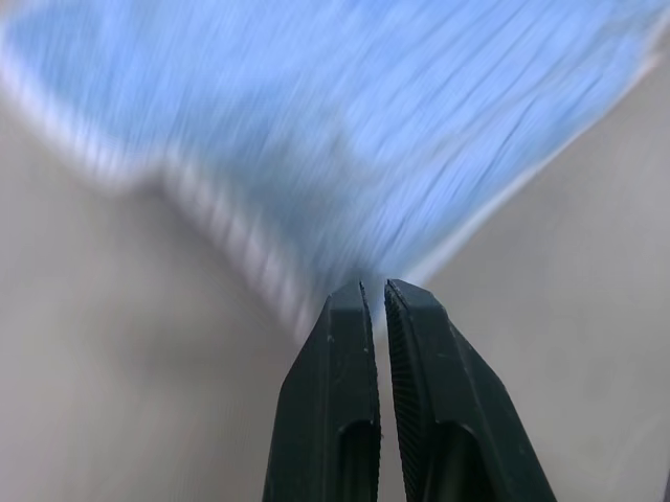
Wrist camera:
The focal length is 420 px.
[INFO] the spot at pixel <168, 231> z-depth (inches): 4.9
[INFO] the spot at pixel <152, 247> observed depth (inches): 4.8
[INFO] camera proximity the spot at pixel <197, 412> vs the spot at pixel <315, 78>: spot at pixel <197, 412>
